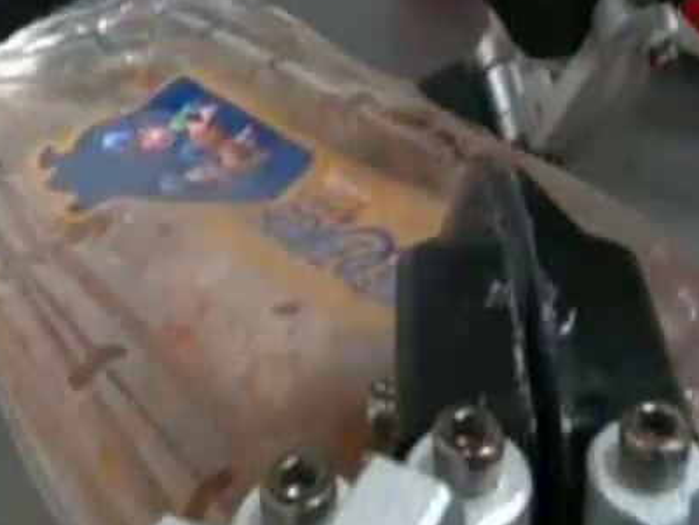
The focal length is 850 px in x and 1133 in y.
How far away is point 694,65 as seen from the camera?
310mm

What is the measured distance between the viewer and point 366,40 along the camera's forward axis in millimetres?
341

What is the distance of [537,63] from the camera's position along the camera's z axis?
163mm

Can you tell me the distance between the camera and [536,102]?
16.8 cm

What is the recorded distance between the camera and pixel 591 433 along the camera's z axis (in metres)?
0.096

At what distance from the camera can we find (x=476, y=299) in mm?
113

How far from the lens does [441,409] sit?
0.098 m

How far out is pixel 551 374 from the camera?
0.104 meters

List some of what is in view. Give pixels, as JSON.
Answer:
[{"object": "tray", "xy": [253, 259]}]
